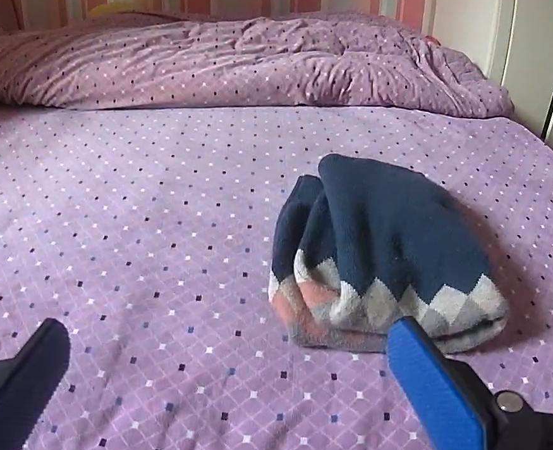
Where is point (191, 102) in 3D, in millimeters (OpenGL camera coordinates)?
(-210, 305, -924)

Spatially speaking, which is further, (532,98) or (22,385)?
(532,98)

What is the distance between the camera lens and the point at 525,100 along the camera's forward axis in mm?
1287

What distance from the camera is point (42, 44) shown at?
35.53 inches

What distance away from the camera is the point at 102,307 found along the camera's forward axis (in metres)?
0.42

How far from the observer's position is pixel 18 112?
0.90m

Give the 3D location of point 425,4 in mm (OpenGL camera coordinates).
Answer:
(779, 1073, -1624)

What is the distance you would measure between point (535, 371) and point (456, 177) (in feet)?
1.46

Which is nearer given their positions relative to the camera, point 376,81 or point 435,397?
point 435,397

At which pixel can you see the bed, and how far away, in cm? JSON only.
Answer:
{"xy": [163, 201], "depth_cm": 61.5}

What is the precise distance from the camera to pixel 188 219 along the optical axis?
583mm

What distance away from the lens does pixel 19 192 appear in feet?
2.00

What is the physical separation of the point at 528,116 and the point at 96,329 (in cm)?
166.0

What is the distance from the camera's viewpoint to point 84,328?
0.40 m

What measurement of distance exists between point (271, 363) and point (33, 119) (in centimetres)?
90.0

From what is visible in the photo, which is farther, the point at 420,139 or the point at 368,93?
the point at 368,93

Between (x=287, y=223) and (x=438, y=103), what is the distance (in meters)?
0.73

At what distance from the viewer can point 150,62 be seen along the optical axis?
2.989ft
